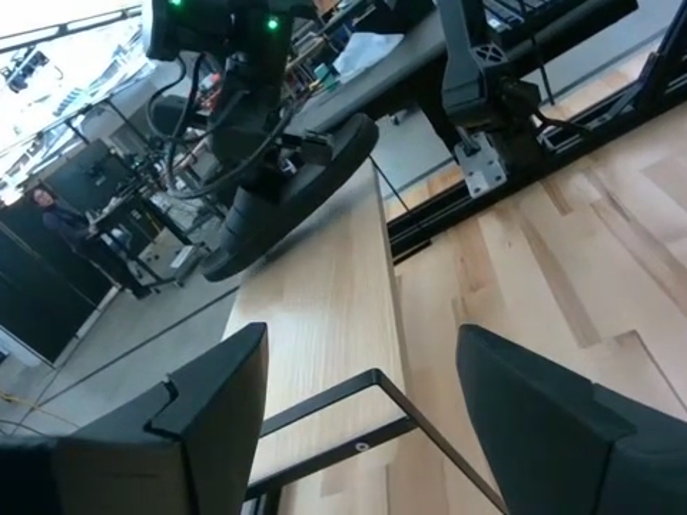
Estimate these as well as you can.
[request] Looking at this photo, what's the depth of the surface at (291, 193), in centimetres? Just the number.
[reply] 50.3
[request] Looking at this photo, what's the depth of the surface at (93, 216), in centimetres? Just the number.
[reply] 409.2
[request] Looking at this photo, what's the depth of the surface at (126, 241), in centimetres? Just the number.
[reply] 440.1
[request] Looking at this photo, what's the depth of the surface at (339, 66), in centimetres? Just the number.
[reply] 114.0
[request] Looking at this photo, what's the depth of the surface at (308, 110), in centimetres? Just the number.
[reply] 113.2
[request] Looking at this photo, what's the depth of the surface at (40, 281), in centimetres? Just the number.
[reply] 481.6
